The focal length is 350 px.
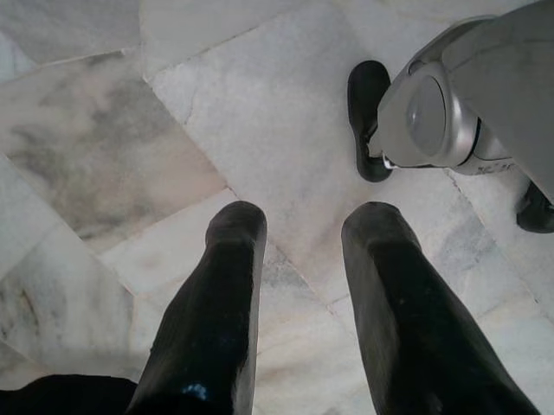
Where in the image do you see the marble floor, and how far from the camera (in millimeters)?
(260, 104), 556 millimeters

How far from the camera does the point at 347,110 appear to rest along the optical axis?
551 mm

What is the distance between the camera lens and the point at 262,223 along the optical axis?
0.439 ft

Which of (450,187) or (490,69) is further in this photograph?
(450,187)

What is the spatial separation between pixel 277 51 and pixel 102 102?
301 mm

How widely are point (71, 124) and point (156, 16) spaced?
232 mm

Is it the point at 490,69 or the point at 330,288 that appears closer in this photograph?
the point at 490,69

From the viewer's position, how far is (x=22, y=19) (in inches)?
21.43

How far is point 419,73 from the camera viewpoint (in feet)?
0.802

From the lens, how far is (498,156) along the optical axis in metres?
0.206

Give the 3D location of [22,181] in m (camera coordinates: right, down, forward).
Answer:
(-0.468, -0.050, 0.629)

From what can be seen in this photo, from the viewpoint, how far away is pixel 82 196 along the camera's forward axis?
620 millimetres

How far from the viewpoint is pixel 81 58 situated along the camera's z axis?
552 millimetres

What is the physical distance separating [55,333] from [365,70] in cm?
78.8

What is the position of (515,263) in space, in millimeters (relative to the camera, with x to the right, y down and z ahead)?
(426, 97, 610)

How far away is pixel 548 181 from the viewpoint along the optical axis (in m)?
0.140

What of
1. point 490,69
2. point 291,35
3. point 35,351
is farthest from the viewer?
point 35,351

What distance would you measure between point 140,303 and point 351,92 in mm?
541
